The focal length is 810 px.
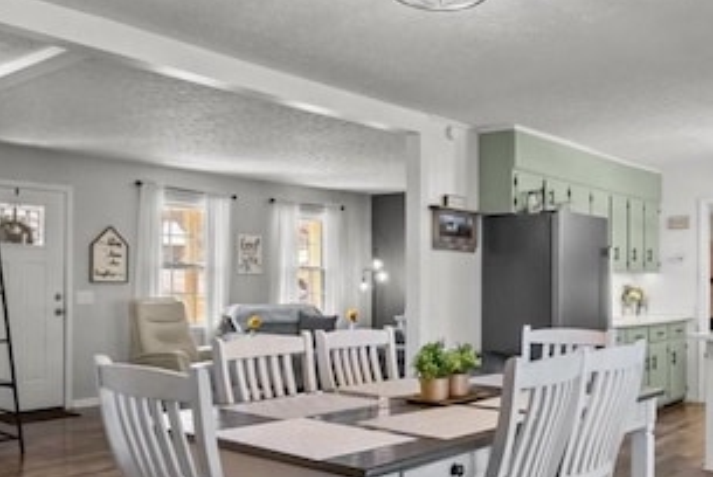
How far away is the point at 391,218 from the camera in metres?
10.2

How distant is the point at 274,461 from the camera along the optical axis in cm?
200

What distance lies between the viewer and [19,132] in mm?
6622

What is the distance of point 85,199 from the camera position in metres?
7.75

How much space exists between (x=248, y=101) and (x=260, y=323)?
319 centimetres

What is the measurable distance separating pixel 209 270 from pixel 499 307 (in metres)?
3.73

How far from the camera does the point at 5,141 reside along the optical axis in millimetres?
7086

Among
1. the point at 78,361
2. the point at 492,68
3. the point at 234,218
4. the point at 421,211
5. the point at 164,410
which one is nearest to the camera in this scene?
the point at 164,410

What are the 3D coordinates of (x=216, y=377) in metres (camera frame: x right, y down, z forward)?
(-0.51, 0.51, 2.95)

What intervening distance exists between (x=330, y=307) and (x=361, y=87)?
5.28 meters

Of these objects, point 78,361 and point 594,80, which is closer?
point 594,80

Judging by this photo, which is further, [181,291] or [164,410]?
[181,291]

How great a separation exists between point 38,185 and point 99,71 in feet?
9.63

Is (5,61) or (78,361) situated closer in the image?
(5,61)

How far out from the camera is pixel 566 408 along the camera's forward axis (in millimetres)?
2179

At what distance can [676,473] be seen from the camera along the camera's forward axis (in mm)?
4703

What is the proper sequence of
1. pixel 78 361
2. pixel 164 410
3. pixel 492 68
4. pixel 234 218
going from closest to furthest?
pixel 164 410
pixel 492 68
pixel 78 361
pixel 234 218

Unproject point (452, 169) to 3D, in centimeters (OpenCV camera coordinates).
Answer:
(70, -49, 595)

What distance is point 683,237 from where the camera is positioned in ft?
25.9

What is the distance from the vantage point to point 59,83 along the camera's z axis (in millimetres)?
5114

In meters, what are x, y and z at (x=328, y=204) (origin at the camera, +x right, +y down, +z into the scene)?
(-0.33, -0.39, 9.92)

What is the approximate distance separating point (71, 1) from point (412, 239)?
273 cm

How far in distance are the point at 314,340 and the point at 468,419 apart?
980 mm
